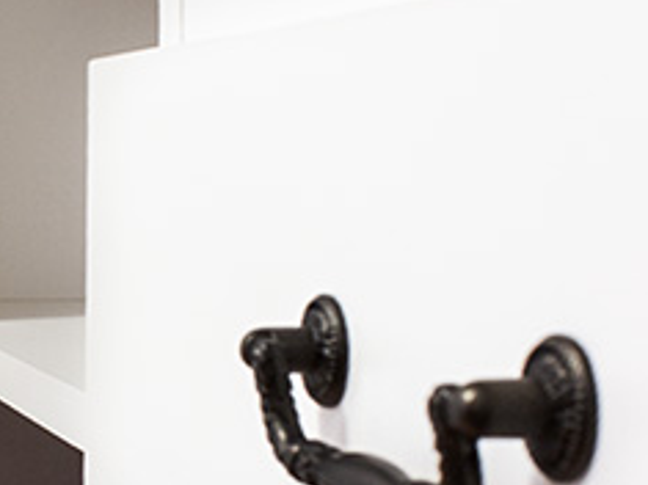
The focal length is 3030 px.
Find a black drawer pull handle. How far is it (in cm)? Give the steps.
Location: (450, 411)
Edges: (263, 409), (594, 442)
Size in the image = √((594 − 263)² + (442 − 409)²) = 333 px
True size ≈ 9.5 cm
Distance = focal length × true size / size in the image = 3030 × 9.5 / 333 = 86.4 cm
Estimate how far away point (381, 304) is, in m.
0.925
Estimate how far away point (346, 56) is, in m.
0.937
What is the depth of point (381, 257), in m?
0.924
